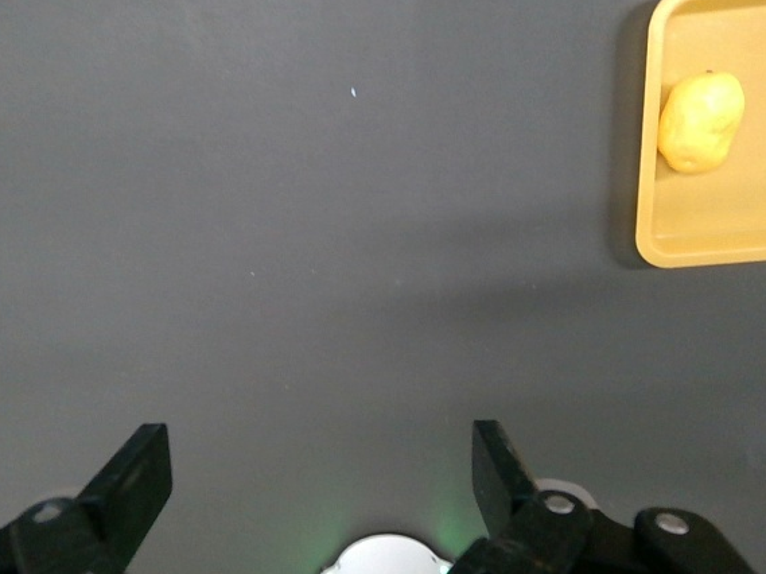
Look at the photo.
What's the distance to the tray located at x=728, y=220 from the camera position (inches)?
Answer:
21.0 in
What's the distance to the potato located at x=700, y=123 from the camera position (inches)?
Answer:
18.2 in
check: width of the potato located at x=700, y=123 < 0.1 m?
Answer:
yes
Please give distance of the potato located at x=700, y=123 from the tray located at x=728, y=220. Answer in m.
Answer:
0.131 m
